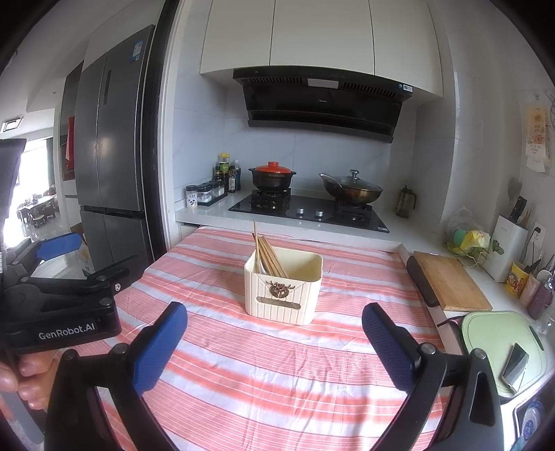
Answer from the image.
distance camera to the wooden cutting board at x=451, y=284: 45.8 cm
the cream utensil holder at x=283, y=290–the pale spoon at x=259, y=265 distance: 10.8 cm
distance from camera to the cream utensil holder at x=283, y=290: 41.7 cm
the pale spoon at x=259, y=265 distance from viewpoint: 50.4 cm
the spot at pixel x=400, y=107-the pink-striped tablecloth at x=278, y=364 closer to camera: the pink-striped tablecloth at x=278, y=364
